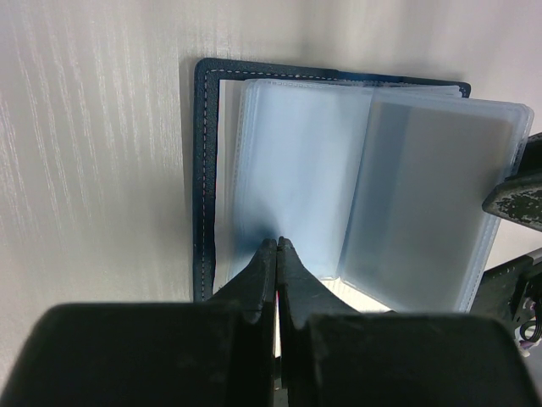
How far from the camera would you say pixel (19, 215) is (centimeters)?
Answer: 10.1 centimeters
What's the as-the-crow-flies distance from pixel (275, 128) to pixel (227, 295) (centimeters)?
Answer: 7.0 centimeters
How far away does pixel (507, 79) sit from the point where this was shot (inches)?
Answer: 8.1 inches
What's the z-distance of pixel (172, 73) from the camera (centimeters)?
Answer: 10.9 centimeters
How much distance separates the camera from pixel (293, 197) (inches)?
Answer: 5.7 inches
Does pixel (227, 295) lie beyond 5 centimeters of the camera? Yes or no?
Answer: Yes
